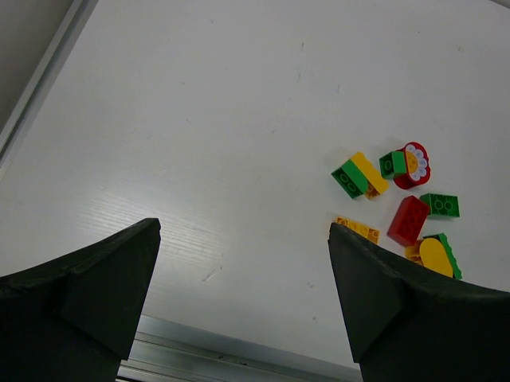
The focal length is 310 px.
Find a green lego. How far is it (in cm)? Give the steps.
Location: (347, 175)
Endpoints: (341, 167), (363, 193)
Apparent size = sqrt((363 - 341)^2 + (193 - 167)^2) = 34 px
True size ≈ 4.5 cm
Distance = focal length * true size / apparent size = 310 * 4.5 / 34 = 41.0 cm
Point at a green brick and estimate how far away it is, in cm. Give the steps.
Location: (392, 163)
Endpoints: (391, 152), (394, 177)
Apparent size = sqrt((394 - 391)^2 + (177 - 152)^2) = 25 px
True size ≈ 3.5 cm
Distance = focal length * true size / apparent size = 310 * 3.5 / 25 = 43.4 cm
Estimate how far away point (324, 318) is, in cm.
39.2
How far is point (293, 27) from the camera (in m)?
0.488
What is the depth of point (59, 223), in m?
0.358
